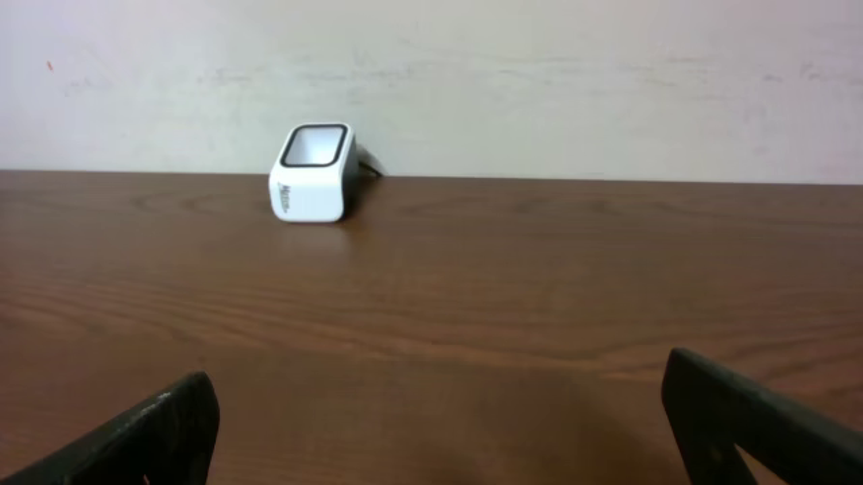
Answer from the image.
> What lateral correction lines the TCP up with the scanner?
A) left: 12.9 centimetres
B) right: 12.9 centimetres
A
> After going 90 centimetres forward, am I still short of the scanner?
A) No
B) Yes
A
